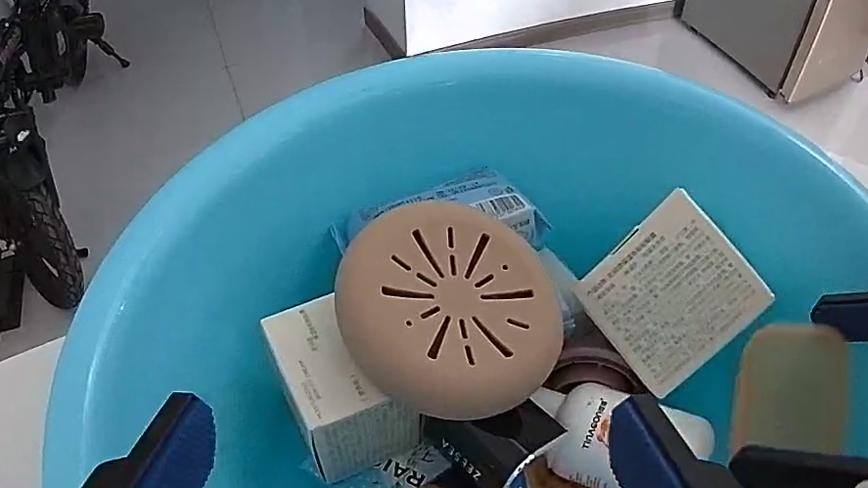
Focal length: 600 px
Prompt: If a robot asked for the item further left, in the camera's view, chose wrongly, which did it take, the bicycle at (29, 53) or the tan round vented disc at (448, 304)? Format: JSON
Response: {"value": "the tan round vented disc"}

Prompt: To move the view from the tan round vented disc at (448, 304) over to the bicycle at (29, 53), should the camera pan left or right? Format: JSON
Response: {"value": "left"}

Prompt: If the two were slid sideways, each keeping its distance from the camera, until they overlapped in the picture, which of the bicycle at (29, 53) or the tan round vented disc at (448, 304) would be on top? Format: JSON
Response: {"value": "the tan round vented disc"}

